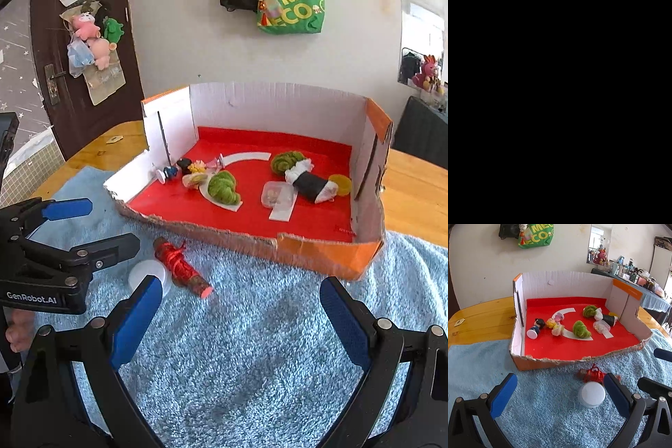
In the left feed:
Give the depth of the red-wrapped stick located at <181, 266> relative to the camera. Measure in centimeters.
Approx. 17.5 centimeters
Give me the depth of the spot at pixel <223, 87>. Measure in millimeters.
Approx. 281 millimeters
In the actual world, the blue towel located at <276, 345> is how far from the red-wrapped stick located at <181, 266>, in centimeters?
Approx. 9.9 centimeters
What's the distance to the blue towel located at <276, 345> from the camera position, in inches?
Approx. 5.2 inches
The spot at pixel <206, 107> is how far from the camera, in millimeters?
Approx. 314 millimeters
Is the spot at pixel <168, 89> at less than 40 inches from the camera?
No
